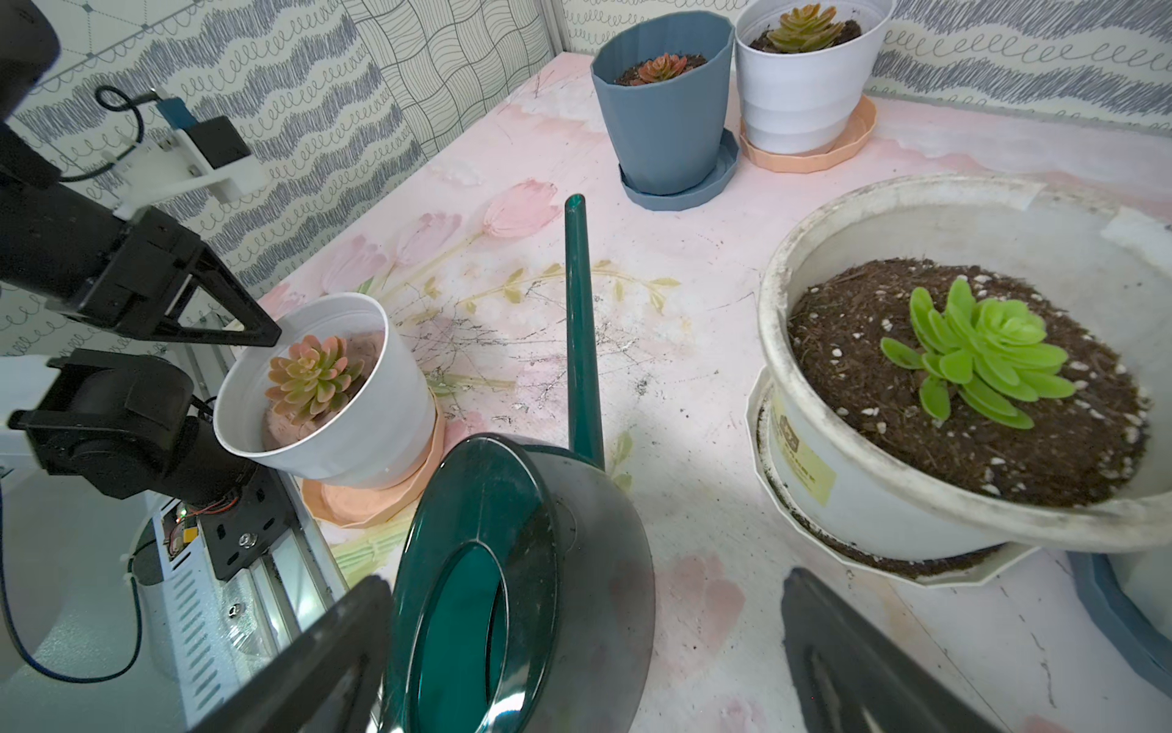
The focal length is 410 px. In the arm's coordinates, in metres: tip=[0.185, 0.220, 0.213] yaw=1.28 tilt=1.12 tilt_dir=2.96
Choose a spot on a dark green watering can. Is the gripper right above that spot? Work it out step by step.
Dark green watering can: at (522, 619)
Where the gripper would land: (657, 653)
Error right in the picture ≈ -0.037 m
Error up in the picture ≈ 0.002 m
Picture right, in the arm's axes = (cos(yaw), sin(yaw)) = (cos(1.28), sin(1.28)) = (0.287, 0.958)
Picture up, in the arm's axes = (-sin(yaw), cos(yaw)) = (-0.958, 0.287)
Move = error right · picture right + error up · picture up = -0.037 · (0.287, 0.958) + 0.002 · (-0.958, 0.287) = (-0.013, -0.035) m
New position = tip + move = (0.185, 0.220) + (-0.013, -0.035) = (0.172, 0.185) m
Distance to move = √((-0.013)² + (-0.035)²) = 0.037 m
Lined up (within 0.02 m)? 0.037 ≥ 0.02, so no
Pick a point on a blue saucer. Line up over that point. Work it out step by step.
Blue saucer: at (710, 187)
Where the gripper would land: (657, 653)
Error right in the picture ≈ 0.098 m
Error up in the picture ≈ 0.383 m
Picture right, in the arm's axes = (cos(yaw), sin(yaw)) = (cos(1.28), sin(1.28)) = (0.287, 0.958)
Picture up, in the arm's axes = (-sin(yaw), cos(yaw)) = (-0.958, 0.287)
Move = error right · picture right + error up · picture up = 0.098 · (0.287, 0.958) + 0.383 · (-0.958, 0.287) = (-0.339, 0.204) m
New position = tip + move = (0.185, 0.220) + (-0.339, 0.204) = (-0.154, 0.424) m
Distance to move = √((-0.339)² + 0.204²) = 0.396 m
Lined up already (within 0.02 m)? 0.396 ≥ 0.02, so no
